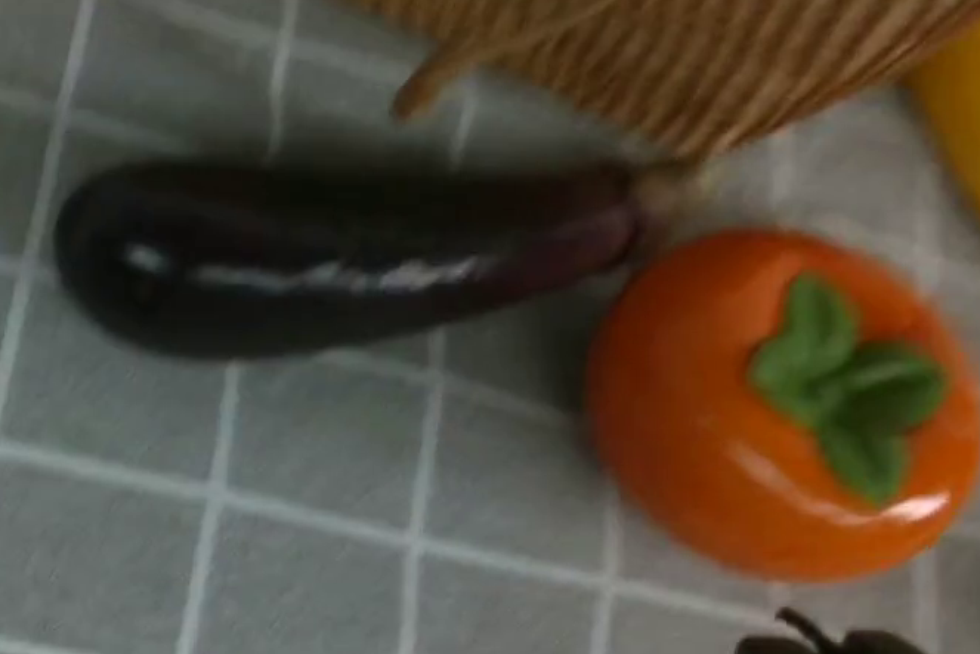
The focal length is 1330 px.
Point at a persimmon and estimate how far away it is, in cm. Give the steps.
Location: (785, 409)
Opposite edges: (628, 288), (945, 526)
Size in pixels = √((945 - 628)² + (526 - 288)²) = 396 px
Real size ≈ 8.3 cm
Depth = focal length · real size / size in pixels = 1330 · 8.3 / 396 = 27.9 cm
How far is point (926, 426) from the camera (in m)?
0.289
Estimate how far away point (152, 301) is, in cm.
25.5
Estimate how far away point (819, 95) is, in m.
0.305
